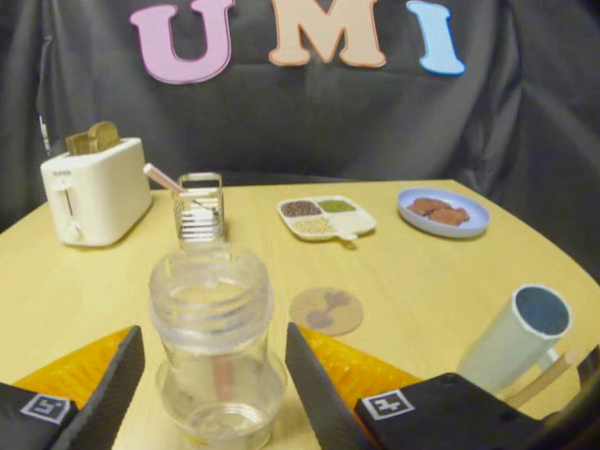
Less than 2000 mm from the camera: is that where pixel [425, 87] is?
yes
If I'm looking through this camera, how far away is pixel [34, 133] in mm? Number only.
612
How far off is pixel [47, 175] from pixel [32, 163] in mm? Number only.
527
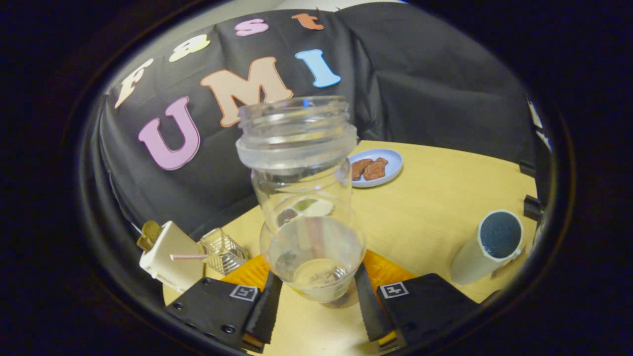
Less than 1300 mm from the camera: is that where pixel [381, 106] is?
yes
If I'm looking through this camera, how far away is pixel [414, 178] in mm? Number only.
387
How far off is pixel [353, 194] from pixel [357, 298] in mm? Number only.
286
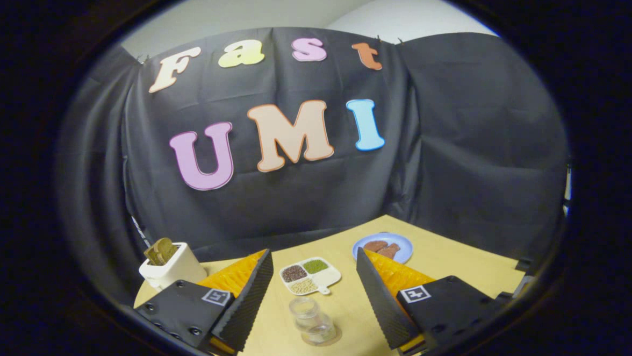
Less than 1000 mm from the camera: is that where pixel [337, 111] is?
yes
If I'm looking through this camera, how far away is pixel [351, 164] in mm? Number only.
798
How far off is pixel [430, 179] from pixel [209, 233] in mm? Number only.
1267
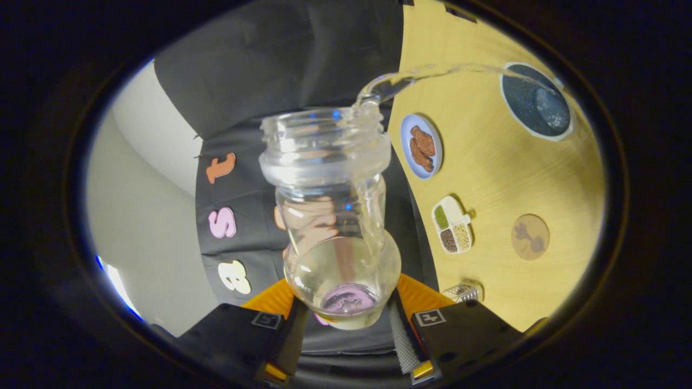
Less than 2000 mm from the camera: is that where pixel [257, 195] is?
yes
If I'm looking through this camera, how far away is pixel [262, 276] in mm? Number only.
729
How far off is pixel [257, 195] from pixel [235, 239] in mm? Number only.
307
